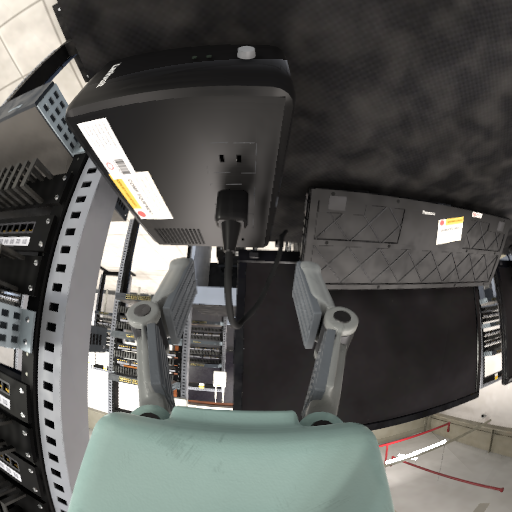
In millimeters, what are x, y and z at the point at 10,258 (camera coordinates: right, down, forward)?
(-295, 3, 199)

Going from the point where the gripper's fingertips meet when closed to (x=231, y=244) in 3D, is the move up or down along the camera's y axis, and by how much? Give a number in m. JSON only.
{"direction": "up", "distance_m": 0.027}

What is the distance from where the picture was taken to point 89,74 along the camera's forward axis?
0.493ft

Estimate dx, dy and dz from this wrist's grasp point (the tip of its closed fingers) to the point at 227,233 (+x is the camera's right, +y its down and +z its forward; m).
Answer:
(-0.017, -0.037, 0.068)

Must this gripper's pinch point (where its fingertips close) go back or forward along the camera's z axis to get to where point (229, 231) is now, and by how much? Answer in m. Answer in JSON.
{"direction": "forward", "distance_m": 0.068}

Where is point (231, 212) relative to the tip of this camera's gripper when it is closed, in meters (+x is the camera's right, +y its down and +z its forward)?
(-0.014, -0.054, 0.070)

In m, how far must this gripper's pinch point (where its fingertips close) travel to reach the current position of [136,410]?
0.087

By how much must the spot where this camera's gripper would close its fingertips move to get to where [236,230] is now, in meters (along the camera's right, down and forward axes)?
(-0.010, -0.039, 0.071)

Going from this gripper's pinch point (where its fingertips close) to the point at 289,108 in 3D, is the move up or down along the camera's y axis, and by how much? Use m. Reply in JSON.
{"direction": "up", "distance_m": 0.107}

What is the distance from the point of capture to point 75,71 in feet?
2.146

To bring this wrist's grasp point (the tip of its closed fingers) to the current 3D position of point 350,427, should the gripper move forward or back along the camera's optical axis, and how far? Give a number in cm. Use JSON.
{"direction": "back", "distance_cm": 8.9}

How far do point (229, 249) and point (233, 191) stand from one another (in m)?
0.052

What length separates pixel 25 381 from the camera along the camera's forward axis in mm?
160

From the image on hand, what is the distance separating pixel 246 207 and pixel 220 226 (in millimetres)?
29

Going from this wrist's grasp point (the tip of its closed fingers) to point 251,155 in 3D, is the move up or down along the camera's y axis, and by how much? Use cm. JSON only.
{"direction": "up", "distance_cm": 9.1}

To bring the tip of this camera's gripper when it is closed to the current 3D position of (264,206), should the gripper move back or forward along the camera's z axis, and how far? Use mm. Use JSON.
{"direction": "forward", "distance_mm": 106}

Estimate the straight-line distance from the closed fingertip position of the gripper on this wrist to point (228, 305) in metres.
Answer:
0.068

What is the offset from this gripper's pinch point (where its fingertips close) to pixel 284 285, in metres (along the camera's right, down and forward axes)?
(0.051, 0.028, 0.251)

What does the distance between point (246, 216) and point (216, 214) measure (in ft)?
0.082

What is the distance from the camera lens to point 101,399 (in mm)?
4326
